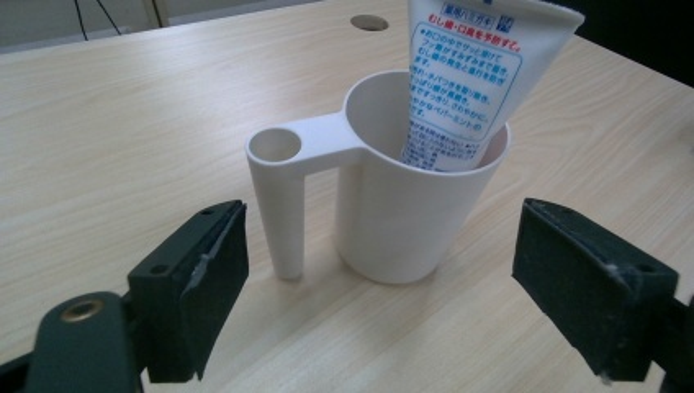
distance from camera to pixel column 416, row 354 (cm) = 18.7
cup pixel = column 410, row 203
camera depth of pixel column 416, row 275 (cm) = 20.5
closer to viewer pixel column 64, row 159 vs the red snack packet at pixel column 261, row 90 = no red snack packet in this image
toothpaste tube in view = yes
